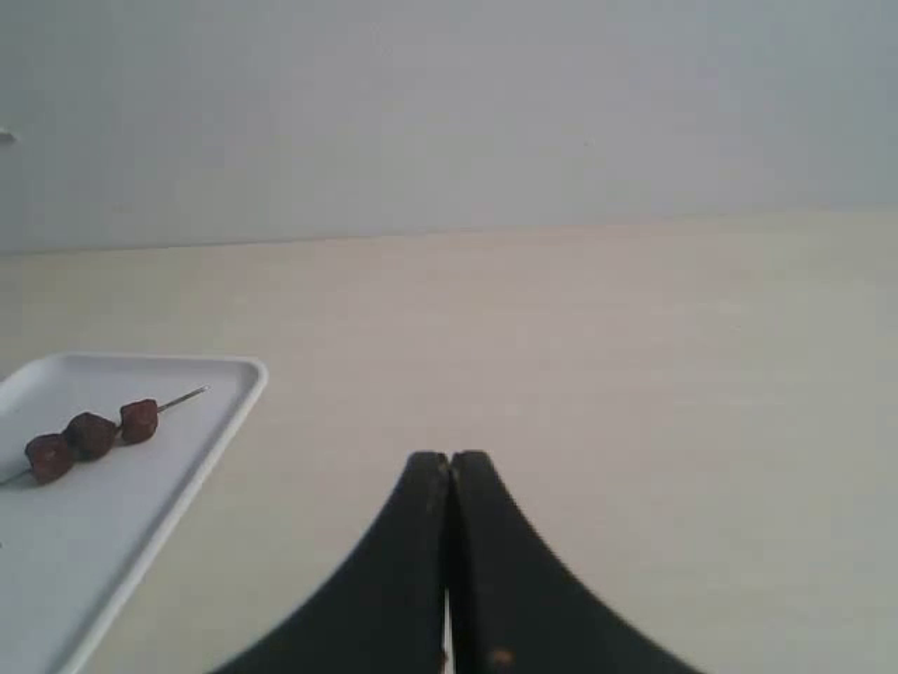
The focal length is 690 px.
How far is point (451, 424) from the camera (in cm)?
43.0
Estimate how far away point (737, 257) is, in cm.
57.9
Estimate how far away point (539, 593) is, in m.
0.07
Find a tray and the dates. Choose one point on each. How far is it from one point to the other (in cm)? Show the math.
Tray: pixel (212, 420), depth ≈ 45.2 cm
Dates: pixel (91, 437), depth ≈ 41.1 cm
Gap across the image ≈ 5.7 cm
Depth gap = 45.2 - 41.1 = 4.1 cm
Straight-line distance = √(gap across the image² + depth gap²) = √(5.7² + 4.1²) = 7.0 cm
